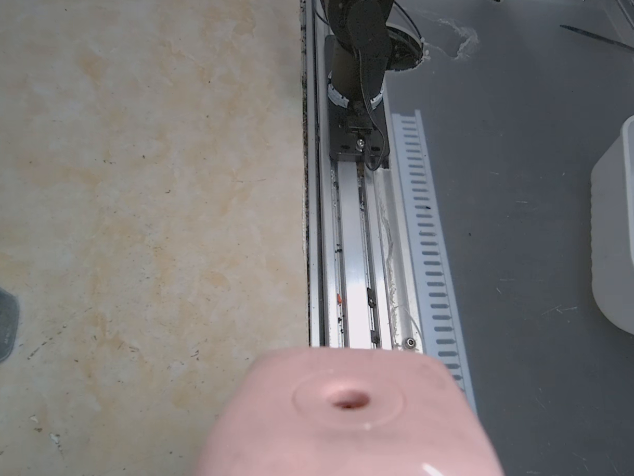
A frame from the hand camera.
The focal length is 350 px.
Distance (pixel [525, 397], the pink pencil sharpener @ [347, 468]) - 313 millimetres
pixel [432, 95] z-depth - 475 millimetres
the pink pencil sharpener @ [347, 468] vs pixel [392, 145] nearer - The pink pencil sharpener @ [347, 468]
more distant of pixel [525, 397] / pixel [92, 456] - Pixel [525, 397]
depth reading for pixel [267, 341] - 298 millimetres
pixel [122, 471] or pixel [441, 210] farther away - Pixel [441, 210]
